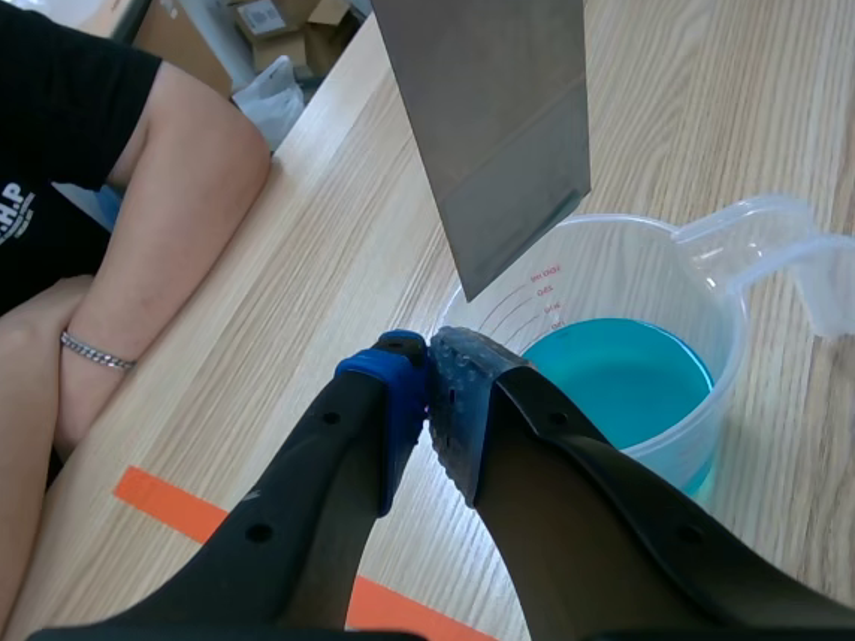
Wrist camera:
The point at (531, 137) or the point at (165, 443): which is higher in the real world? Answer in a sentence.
The one that's higher is the point at (531, 137).
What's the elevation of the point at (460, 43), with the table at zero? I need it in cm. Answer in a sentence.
Relative to the table, the height of the point at (460, 43) is 19.0 cm.
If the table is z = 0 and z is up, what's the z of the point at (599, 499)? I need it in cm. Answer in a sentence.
Measured up from the table, the point at (599, 499) is at 16.4 cm.
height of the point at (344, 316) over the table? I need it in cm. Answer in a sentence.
Relative to the table, the height of the point at (344, 316) is 0.0 cm.
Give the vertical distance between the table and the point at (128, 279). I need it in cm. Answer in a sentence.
Relative to the table, the height of the point at (128, 279) is 4.0 cm.
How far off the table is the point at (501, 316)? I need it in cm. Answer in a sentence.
Relative to the table, the height of the point at (501, 316) is 6.2 cm.
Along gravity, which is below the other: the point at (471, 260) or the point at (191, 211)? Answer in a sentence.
Of the point at (471, 260) and the point at (191, 211), the point at (191, 211) is lower.
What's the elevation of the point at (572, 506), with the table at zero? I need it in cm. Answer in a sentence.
Relative to the table, the height of the point at (572, 506) is 15.9 cm.
